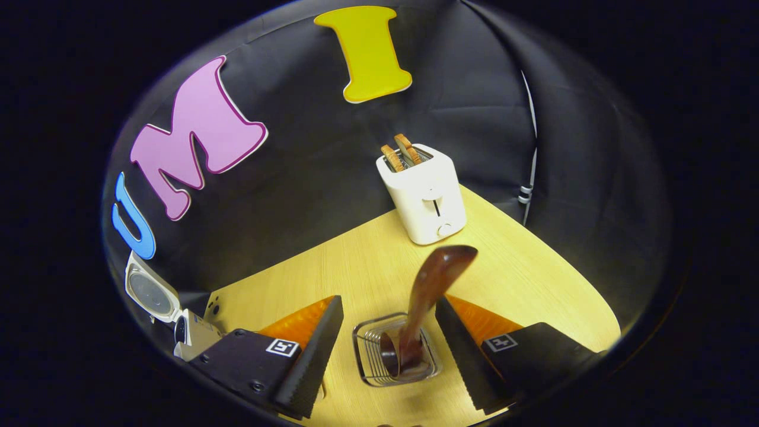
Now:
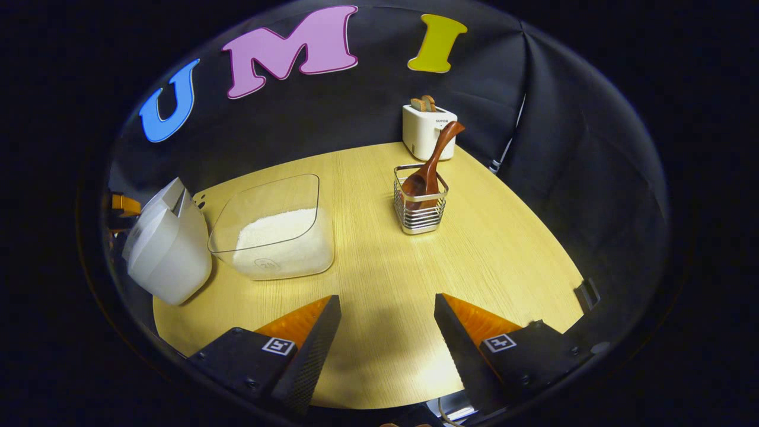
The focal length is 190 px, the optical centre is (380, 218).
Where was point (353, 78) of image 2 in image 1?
[282, 152]
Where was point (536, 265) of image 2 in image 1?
out of view
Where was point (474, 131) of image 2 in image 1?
[484, 158]
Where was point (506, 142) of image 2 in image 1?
[530, 156]
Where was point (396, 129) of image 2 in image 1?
[384, 193]
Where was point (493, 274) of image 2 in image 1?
out of view
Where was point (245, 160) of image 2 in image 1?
[233, 268]
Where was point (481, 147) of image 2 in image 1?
[501, 177]
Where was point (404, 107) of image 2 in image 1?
[377, 163]
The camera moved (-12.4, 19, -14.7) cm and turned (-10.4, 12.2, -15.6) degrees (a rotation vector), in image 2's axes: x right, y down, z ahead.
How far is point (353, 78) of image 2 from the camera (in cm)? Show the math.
Same point in image 1: (282, 152)
Lens distortion: too large to triangulate
Estimated depth ≈ 39.2 cm
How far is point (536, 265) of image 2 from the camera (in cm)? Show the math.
Same point in image 1: out of view, so can't triangulate
Estimated depth ≈ 26.2 cm
